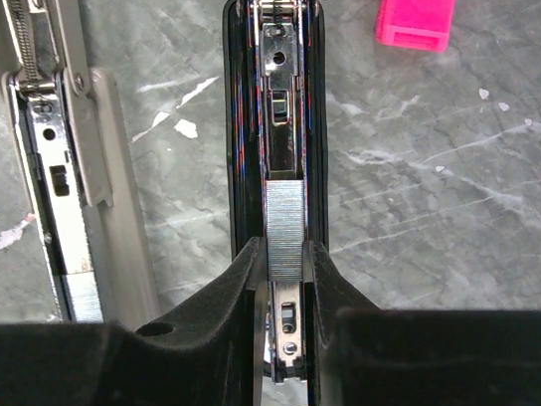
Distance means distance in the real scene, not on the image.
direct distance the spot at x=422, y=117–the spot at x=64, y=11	13.4 cm
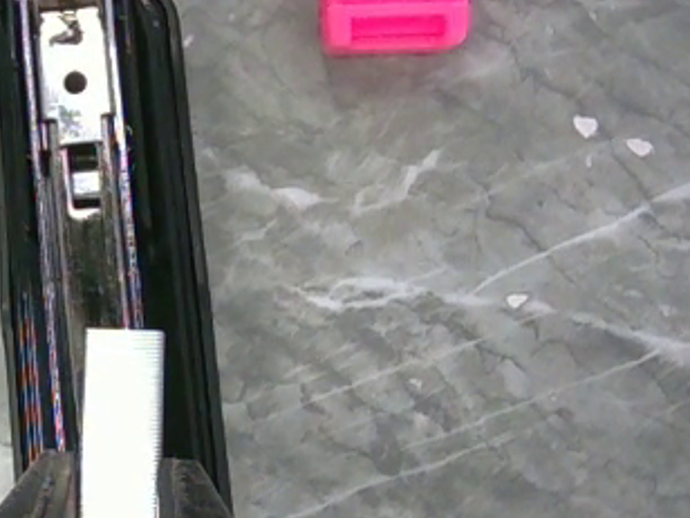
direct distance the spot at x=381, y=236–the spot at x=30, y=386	7.2 cm
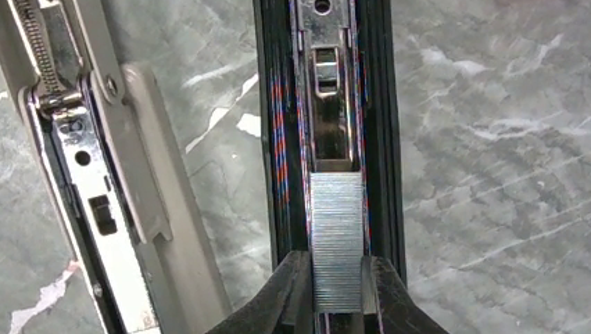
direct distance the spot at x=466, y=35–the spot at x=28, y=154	13.4 cm
